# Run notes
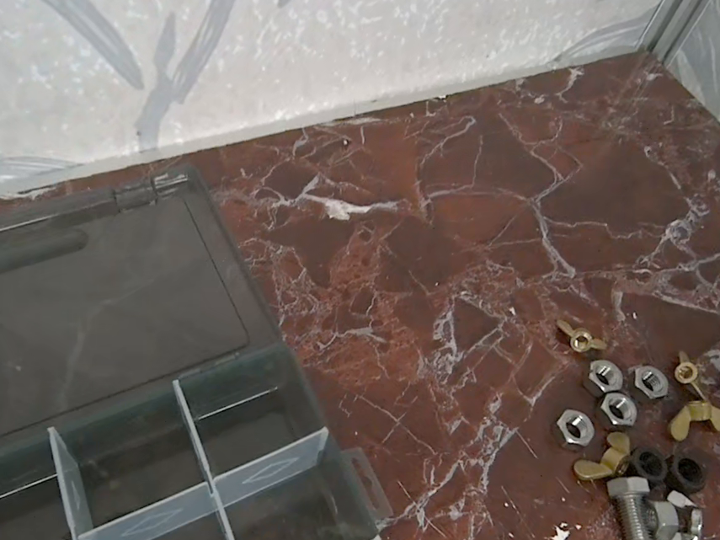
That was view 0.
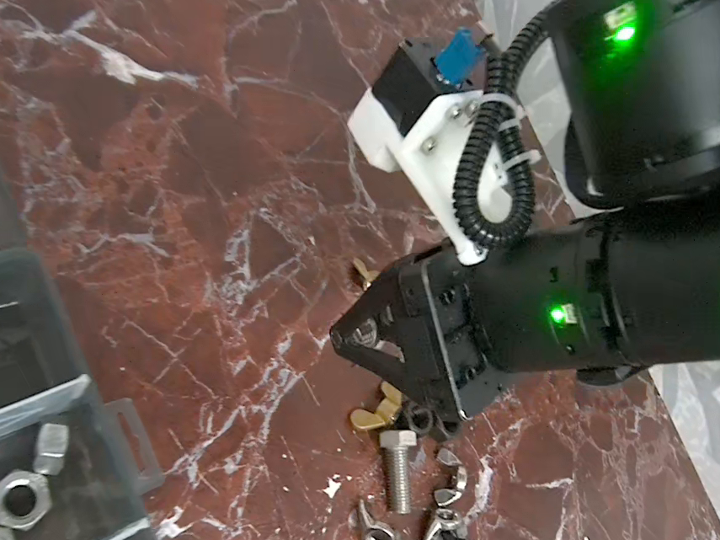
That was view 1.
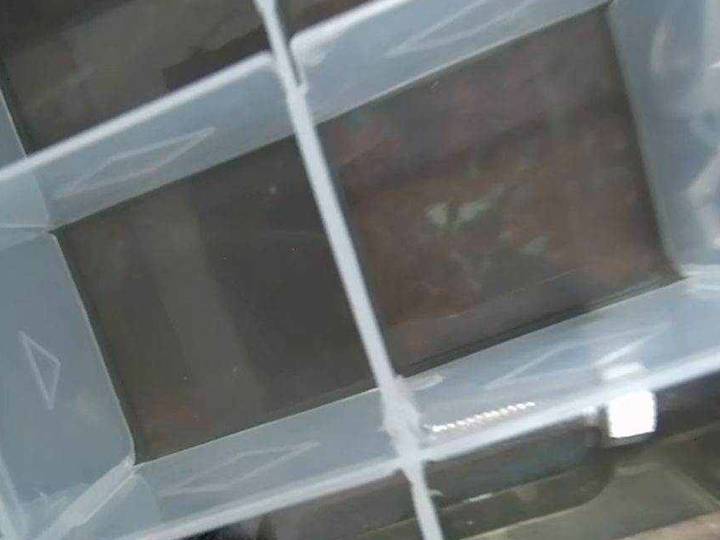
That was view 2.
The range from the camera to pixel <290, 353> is 14.9 cm.
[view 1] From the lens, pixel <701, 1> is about 16.9 cm away.
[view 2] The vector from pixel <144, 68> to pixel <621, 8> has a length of 11.4 cm.
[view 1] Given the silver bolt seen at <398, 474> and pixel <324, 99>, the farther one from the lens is pixel <324, 99>.
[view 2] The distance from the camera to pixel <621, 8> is 14.4 cm.
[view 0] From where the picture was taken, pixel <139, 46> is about 47.7 cm away.
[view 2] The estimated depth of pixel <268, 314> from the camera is 14.9 cm.
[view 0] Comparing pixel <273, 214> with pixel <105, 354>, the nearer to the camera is pixel <105, 354>.
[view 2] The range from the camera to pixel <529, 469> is 15.1 cm.
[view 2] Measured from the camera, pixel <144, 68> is 14.6 cm away.
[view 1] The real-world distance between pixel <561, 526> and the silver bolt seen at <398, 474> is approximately 17.1 cm.
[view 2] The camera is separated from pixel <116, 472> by 13.4 cm.
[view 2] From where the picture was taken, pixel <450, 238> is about 14.8 cm away.
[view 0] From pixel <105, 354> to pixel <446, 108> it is 39.9 cm.
